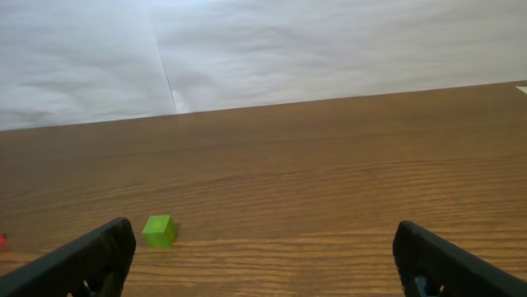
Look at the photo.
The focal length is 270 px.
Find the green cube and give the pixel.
(159, 229)

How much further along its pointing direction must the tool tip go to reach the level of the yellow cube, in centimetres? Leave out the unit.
Yellow cube not visible.

